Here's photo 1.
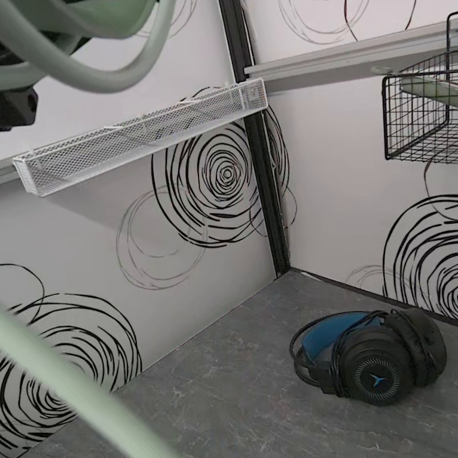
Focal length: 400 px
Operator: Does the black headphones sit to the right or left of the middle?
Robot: Right
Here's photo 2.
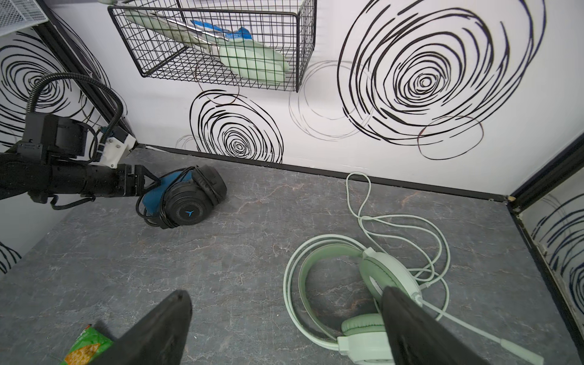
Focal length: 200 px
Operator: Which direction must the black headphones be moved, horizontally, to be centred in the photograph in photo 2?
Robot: Right
